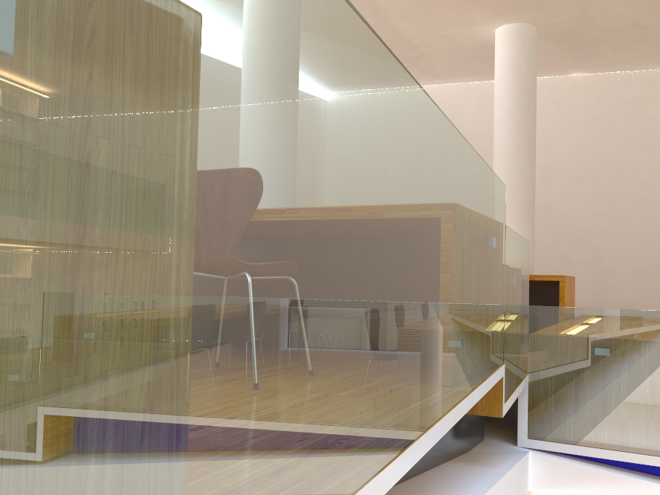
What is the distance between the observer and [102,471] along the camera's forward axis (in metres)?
0.51

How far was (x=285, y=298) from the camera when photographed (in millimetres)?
806

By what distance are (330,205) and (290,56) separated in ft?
0.72

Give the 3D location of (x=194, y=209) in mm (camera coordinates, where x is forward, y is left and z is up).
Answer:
(624, 127, 36)

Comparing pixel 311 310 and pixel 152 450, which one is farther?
pixel 311 310

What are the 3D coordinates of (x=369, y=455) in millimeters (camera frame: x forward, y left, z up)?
(1114, -68, -353)

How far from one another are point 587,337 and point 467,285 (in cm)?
198

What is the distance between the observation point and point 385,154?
46.8 inches

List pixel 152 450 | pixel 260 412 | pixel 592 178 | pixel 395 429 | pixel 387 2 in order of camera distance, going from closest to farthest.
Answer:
pixel 152 450, pixel 260 412, pixel 395 429, pixel 387 2, pixel 592 178

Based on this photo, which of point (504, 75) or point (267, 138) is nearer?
point (267, 138)

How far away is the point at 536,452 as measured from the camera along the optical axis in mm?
3707

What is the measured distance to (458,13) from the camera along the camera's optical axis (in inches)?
257

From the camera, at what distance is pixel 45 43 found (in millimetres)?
458

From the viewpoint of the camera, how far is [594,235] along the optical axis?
7.83m

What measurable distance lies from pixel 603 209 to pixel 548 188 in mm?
699

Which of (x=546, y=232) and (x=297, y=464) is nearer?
(x=297, y=464)

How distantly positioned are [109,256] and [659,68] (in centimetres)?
840

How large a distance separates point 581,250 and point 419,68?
2.98m

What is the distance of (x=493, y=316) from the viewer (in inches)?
99.2

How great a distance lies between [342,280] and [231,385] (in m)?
0.34

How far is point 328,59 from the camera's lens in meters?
0.93

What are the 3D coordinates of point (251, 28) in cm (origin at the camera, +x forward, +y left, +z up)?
(73, 9, 24)

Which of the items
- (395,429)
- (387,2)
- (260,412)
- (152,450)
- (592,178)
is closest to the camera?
(152,450)
